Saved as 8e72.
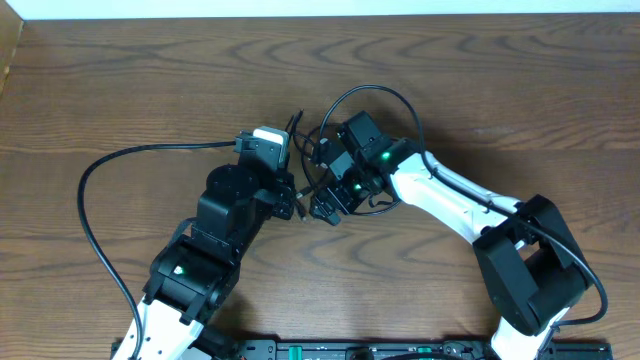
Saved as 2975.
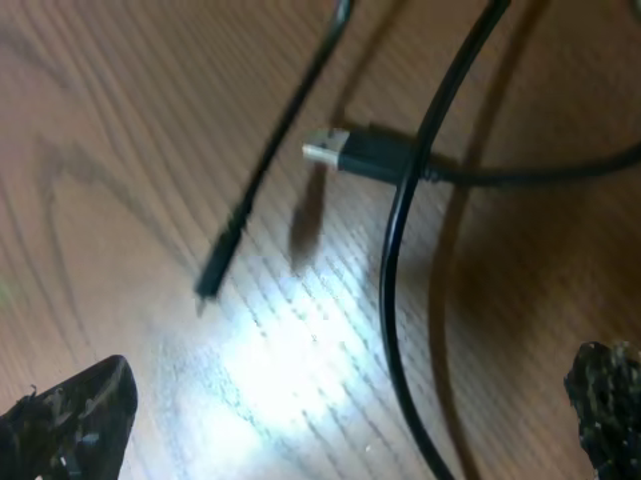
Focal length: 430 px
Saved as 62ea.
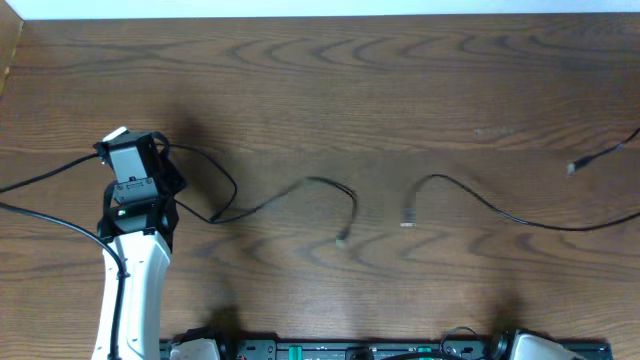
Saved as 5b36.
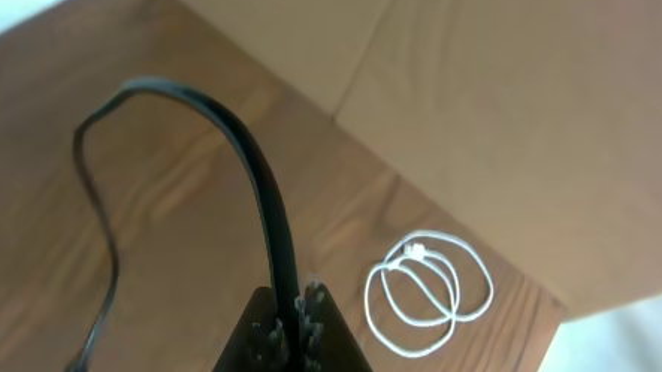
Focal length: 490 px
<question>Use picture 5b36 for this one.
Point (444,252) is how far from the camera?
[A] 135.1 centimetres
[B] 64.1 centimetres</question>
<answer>B</answer>
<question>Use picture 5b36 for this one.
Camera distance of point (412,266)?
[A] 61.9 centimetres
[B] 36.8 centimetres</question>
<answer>A</answer>
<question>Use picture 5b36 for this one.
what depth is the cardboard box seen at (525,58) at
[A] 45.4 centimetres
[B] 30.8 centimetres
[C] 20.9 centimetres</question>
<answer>A</answer>
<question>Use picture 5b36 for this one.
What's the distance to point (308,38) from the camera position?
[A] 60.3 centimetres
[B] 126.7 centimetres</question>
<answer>A</answer>
